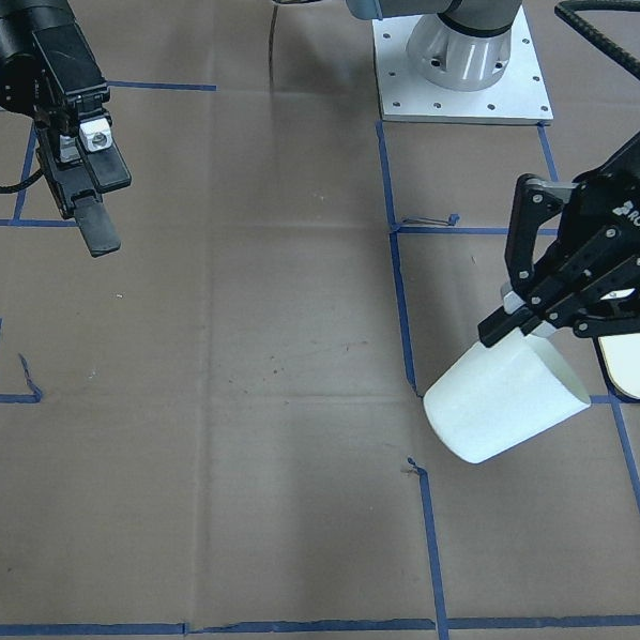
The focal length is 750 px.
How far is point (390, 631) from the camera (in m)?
0.740
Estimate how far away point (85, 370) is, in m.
0.864
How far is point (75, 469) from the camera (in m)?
0.805
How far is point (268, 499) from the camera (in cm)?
80.0
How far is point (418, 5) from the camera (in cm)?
95.8
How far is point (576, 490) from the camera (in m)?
0.826
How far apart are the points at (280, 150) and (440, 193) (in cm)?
22.7
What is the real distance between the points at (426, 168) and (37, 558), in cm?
69.3
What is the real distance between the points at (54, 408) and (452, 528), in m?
0.456
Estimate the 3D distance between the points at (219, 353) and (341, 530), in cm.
24.3
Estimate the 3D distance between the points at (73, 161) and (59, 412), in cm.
40.3
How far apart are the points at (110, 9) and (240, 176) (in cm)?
38.0
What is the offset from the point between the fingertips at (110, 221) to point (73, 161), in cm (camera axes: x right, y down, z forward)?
-3.2, -4.4, 2.7
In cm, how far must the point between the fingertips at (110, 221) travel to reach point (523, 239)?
25.9
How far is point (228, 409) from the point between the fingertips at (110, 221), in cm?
40.3
